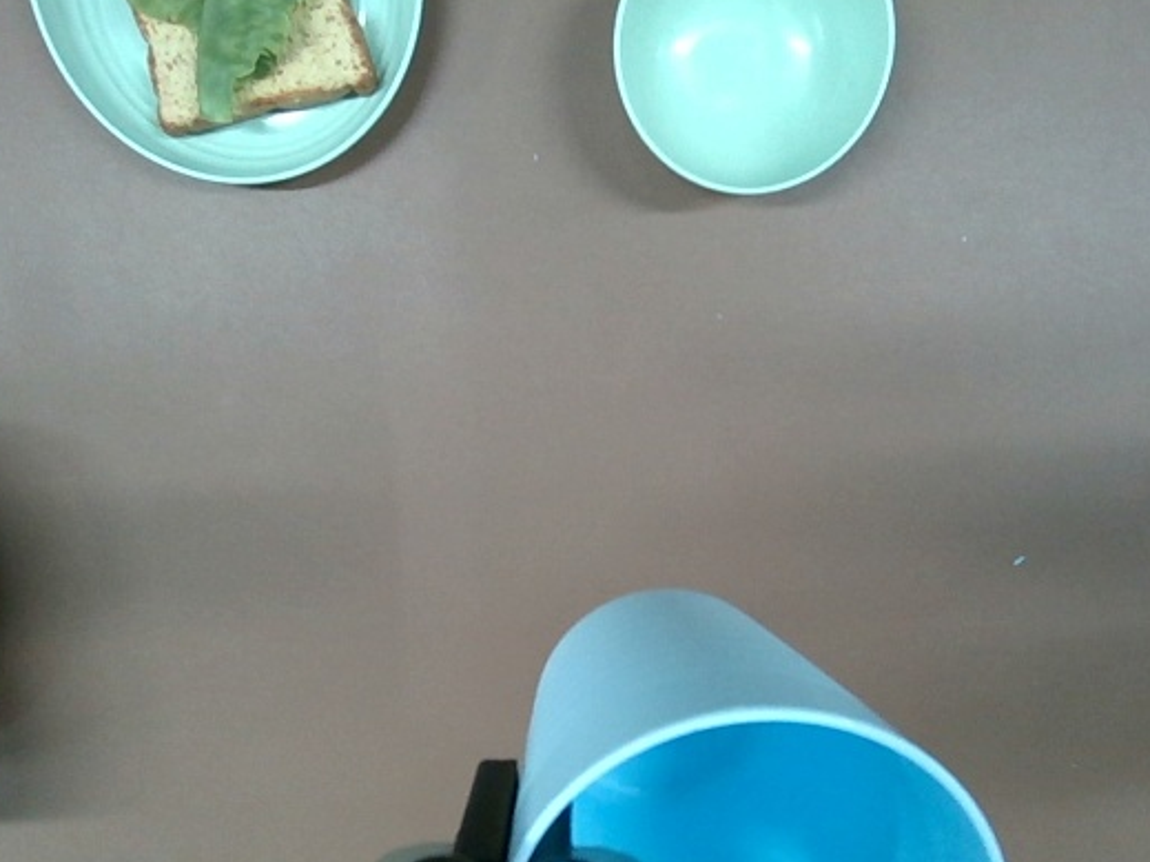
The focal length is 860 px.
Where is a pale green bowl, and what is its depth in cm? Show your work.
Location: (754, 76)
Endpoints: (619, 85), (885, 85)
Size in pixels = 885 - 619 = 266 px
True size ≈ 13.3 cm
Depth = focal length * true size / size in pixels = 860 * 13.3 / 266 = 43.0 cm
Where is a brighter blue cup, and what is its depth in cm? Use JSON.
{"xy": [705, 756], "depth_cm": 21.1}
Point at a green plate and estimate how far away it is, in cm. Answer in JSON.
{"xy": [94, 40], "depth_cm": 44.4}
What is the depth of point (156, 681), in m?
0.558
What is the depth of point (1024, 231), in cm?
48.7
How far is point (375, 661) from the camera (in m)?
0.556
